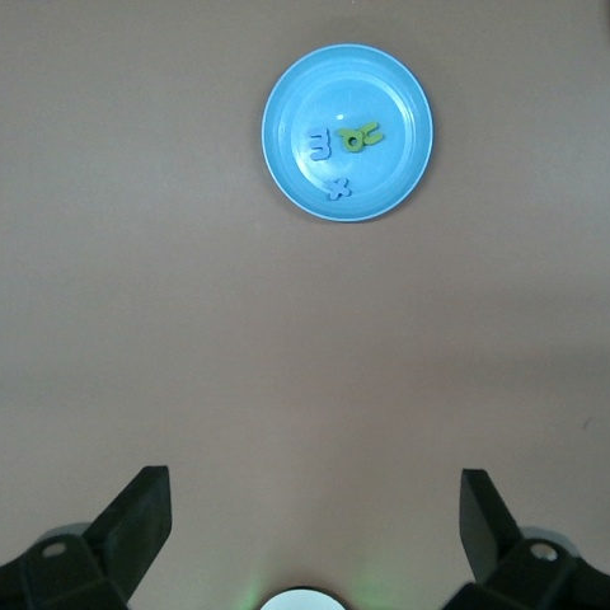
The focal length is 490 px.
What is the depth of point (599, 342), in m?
0.629
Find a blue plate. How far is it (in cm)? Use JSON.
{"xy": [346, 117], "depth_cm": 58.4}
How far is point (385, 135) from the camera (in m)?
0.586
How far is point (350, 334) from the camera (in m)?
0.634
